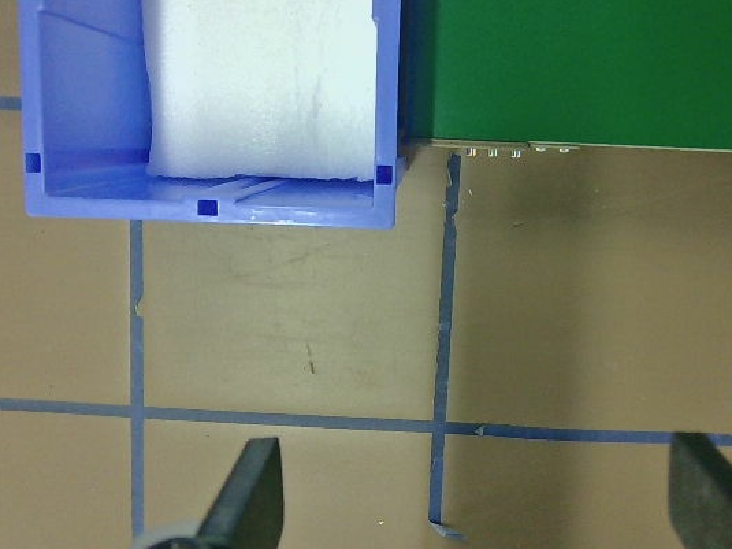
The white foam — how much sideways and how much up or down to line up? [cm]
left by 12.4 cm / up by 15.4 cm

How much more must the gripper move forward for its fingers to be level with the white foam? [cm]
29.0 cm

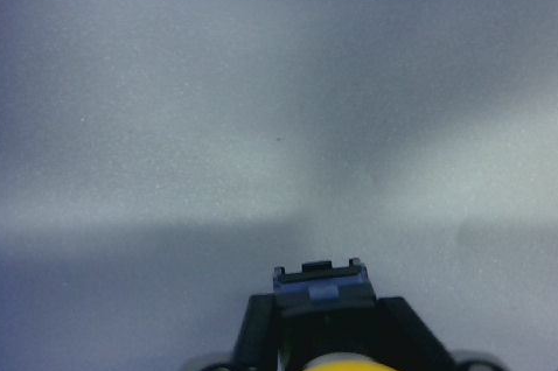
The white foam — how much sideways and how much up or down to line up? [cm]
left by 4.7 cm / up by 5.8 cm

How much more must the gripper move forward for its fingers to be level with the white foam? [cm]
4.3 cm

